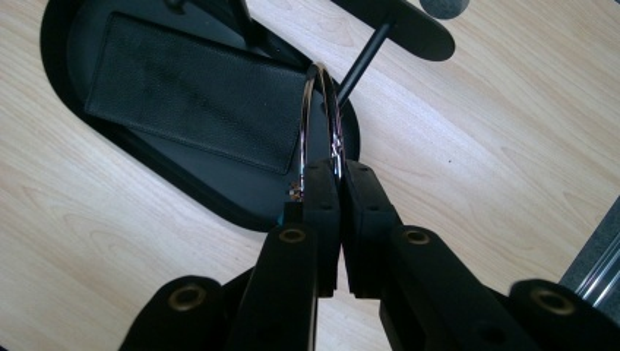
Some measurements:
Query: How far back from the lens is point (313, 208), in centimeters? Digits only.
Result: 8.2
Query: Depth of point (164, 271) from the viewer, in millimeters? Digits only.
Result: 302
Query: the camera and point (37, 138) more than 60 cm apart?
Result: No.
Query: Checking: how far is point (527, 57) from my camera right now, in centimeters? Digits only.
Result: 29.9
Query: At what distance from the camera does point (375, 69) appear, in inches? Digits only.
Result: 11.7
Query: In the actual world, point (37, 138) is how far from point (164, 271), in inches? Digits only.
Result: 6.8
